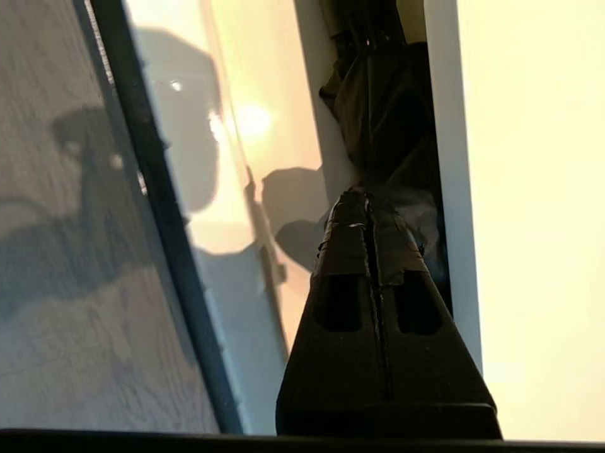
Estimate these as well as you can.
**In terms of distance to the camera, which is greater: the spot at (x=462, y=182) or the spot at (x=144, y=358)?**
The spot at (x=144, y=358).

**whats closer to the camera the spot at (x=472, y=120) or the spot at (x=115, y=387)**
The spot at (x=472, y=120).

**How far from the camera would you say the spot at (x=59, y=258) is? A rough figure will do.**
0.50m.

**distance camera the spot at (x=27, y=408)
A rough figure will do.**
0.53m.

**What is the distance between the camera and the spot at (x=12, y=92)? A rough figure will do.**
0.45m.

